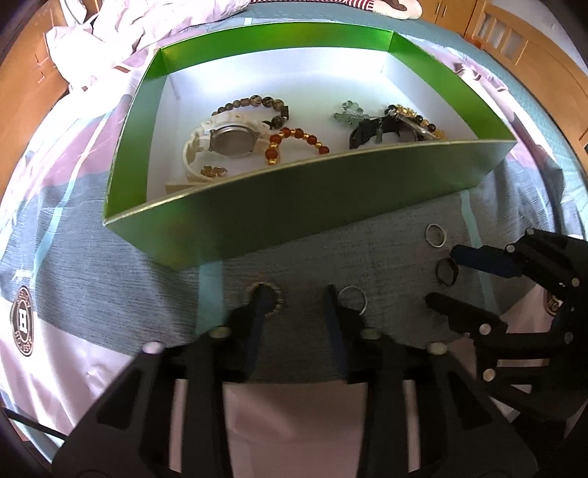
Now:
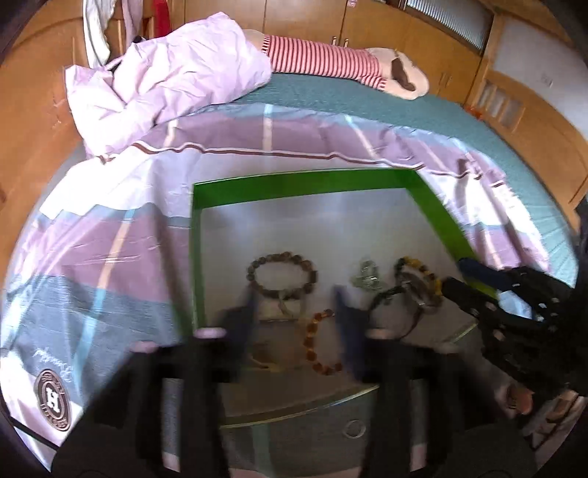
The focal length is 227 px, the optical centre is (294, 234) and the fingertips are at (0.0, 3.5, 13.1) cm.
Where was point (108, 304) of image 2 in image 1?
[76, 189]
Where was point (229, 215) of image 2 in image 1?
[199, 81]
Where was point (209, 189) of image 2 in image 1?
[174, 51]
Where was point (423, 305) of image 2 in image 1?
[424, 134]
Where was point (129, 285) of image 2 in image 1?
[95, 164]
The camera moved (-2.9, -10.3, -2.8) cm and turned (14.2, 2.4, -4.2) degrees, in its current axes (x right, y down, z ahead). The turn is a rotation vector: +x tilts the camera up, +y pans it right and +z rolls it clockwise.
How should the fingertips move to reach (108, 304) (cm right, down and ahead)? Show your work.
Match in image 1: (76, 189)
Lens distortion: too large to triangulate
Depth: about 17.7 cm
Right of the camera: about -20.3 cm
Down from the camera: about 7.7 cm
From the fingertips = (right, down, depth) - fingertips = (-20.3, 7.7, 17.7) - (0.0, 3.5, 13.1) = (-20.3, 4.2, 4.6) cm
Between the fingers? no
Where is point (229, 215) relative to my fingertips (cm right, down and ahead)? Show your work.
Match in image 1: (199, 81)
Lens distortion: too large to triangulate
Depth: about 23.9 cm
Right of the camera: about -7.1 cm
Down from the camera: about -2.1 cm
From the fingertips = (right, down, depth) - fingertips = (-7.1, -2.1, 23.9) - (0.0, 3.5, 13.1) = (-7.1, -5.6, 10.8) cm
Between the fingers? no
